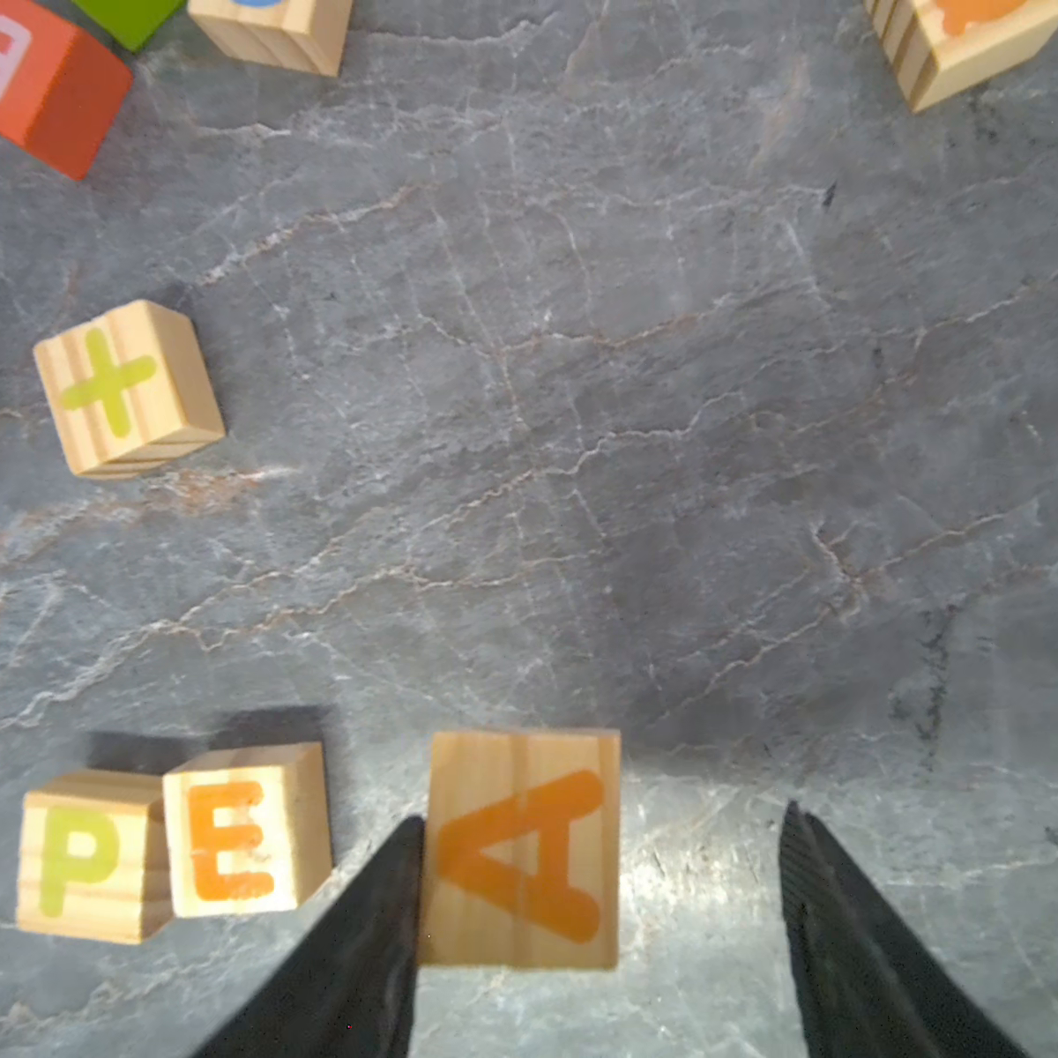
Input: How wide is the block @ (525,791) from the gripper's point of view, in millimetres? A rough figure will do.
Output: ~26 millimeters
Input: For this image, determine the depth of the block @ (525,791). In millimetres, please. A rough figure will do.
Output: ~83 millimeters
